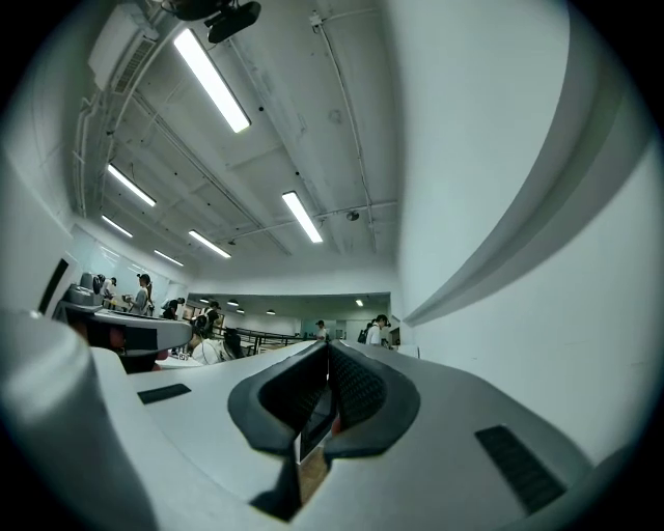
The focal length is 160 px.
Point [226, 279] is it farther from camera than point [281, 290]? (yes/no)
Yes

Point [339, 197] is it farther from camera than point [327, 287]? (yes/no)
No

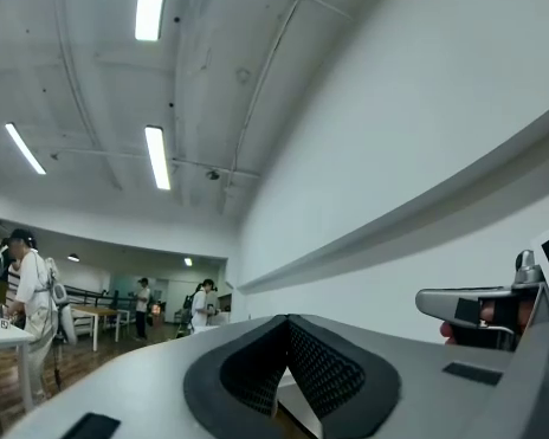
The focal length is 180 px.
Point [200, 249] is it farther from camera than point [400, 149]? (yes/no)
Yes

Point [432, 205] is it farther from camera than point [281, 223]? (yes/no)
No

